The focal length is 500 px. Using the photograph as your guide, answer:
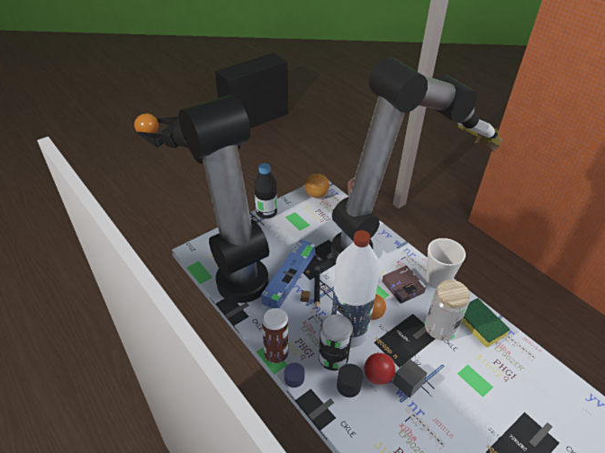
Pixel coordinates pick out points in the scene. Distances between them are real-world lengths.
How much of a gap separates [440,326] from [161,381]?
60.8cm

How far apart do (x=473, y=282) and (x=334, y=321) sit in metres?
1.667

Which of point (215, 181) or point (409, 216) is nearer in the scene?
point (215, 181)

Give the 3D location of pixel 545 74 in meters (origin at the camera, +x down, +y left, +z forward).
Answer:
(-0.645, -1.025, 2.088)

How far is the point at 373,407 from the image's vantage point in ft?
3.351

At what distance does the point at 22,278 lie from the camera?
247.9 cm

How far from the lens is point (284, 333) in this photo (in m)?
1.028

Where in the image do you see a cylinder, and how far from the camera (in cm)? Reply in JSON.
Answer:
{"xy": [294, 375], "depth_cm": 104.2}

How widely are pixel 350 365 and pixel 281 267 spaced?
12.38 inches

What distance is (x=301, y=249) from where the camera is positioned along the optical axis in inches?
50.58

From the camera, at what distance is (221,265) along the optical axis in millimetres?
1152

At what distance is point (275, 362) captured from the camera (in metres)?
1.087

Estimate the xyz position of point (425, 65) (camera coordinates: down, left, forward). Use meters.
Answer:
(-0.738, -0.561, 2.276)

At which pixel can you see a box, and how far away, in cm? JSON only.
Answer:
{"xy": [403, 284], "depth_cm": 122.4}

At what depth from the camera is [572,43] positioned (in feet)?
6.388

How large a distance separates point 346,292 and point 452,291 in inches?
9.68

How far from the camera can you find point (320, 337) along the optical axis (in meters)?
1.029

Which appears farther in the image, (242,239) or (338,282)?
(242,239)

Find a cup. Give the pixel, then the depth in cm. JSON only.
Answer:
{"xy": [444, 255], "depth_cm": 125.3}

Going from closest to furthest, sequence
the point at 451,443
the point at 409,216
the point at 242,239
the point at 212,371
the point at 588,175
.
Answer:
1. the point at 212,371
2. the point at 451,443
3. the point at 242,239
4. the point at 588,175
5. the point at 409,216
